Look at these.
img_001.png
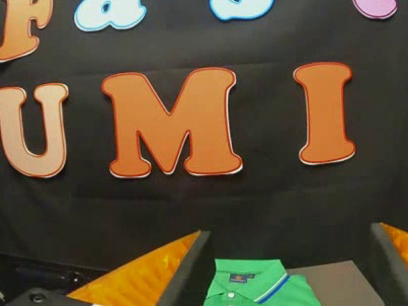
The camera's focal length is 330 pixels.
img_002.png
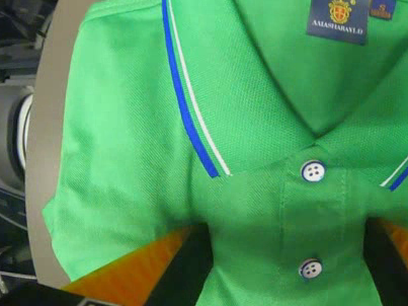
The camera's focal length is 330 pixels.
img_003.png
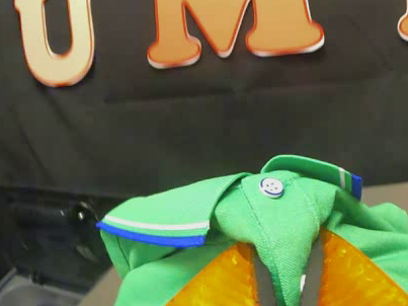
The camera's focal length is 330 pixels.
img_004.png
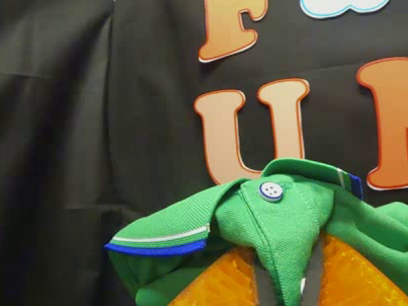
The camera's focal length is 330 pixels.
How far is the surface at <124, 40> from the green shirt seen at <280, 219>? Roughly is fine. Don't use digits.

one hundred five centimetres

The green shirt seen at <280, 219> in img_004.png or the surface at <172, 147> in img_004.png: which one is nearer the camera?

the green shirt seen at <280, 219> in img_004.png

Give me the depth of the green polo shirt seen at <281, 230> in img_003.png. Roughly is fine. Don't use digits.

thirteen centimetres

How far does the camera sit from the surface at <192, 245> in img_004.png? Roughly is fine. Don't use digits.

thirteen centimetres

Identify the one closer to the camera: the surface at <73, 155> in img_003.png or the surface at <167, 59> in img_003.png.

the surface at <167, 59> in img_003.png

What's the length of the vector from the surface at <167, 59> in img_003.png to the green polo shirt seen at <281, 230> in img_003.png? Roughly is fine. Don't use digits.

fifty-nine centimetres

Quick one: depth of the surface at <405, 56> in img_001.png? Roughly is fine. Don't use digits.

eighty-one centimetres

